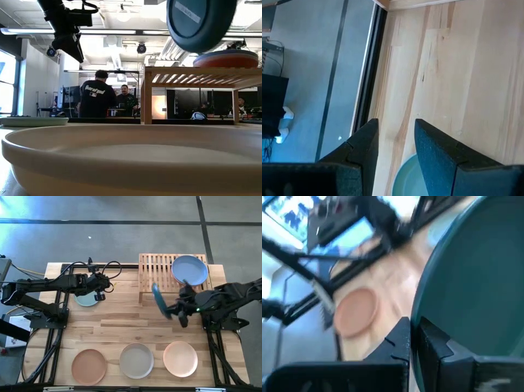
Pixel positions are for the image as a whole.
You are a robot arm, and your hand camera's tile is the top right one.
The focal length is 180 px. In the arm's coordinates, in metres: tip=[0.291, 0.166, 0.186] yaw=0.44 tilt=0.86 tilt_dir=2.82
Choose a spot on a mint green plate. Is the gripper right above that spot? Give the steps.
Mint green plate: pixel (404, 176)
Spot straight below the gripper: (479, 130)
Offset right in the image ≈ -0.119 m
Offset up in the image ≈ -0.074 m
Image right, in the arm's axes = (cos(yaw), sin(yaw)) = (cos(0.44), sin(0.44)) = (0.905, 0.426)
Image up, in the arm's axes = (-sin(yaw), cos(yaw)) = (-0.426, 0.905)
Move = offset right × image right + offset up × image up = -0.119 × (0.905, 0.426) + (-0.074) × (-0.426, 0.905) = (-0.076, -0.118) m
Target = tip + move = (0.291, 0.166) + (-0.076, -0.118) = (0.215, 0.048) m
Distance to move = √((-0.076)² + (-0.118)²) = 0.140 m
Lined up (within 0.02 m)? 0.140 ≥ 0.02, so no
